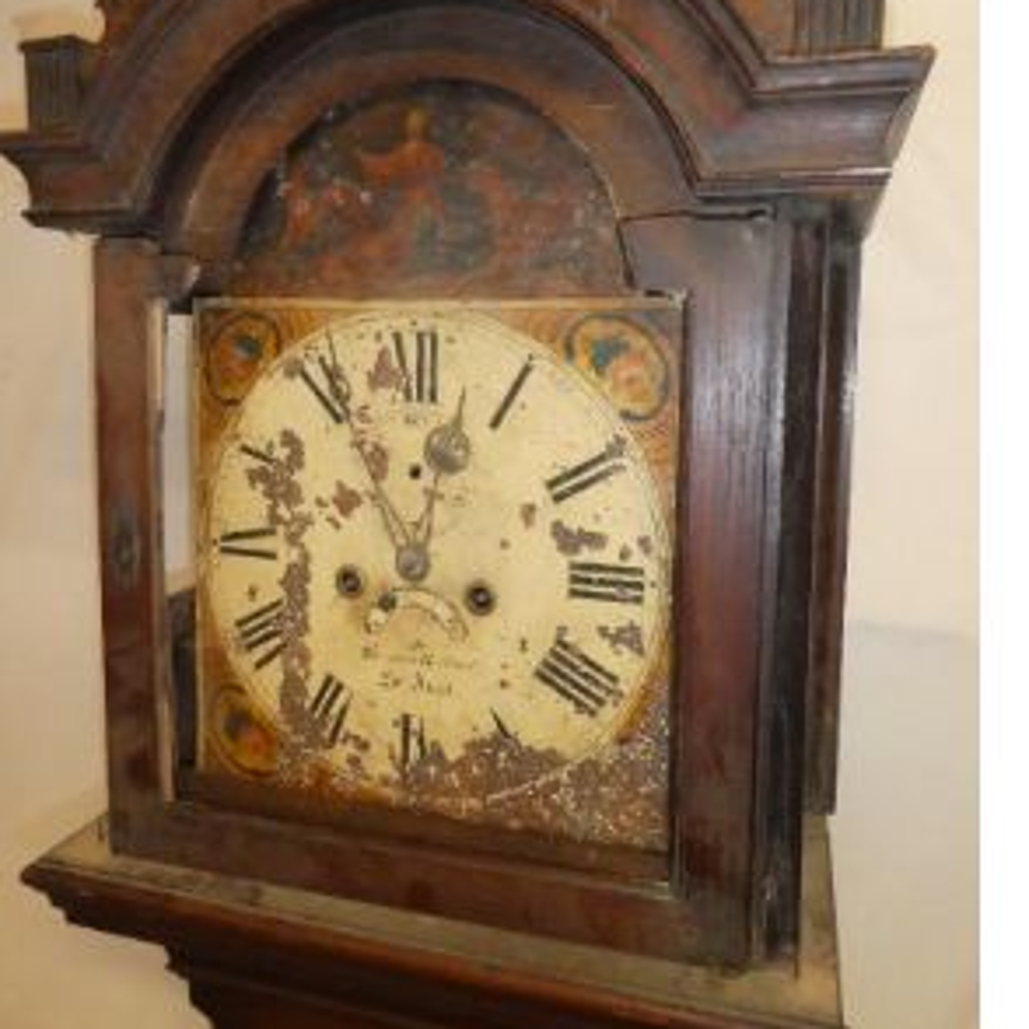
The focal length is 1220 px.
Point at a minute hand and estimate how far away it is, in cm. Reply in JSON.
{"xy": [362, 453], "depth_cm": 75.6}
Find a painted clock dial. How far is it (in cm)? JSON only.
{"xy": [432, 544], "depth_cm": 74.3}
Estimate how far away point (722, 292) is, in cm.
67.7
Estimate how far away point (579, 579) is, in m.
0.717
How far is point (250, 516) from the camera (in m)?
0.783
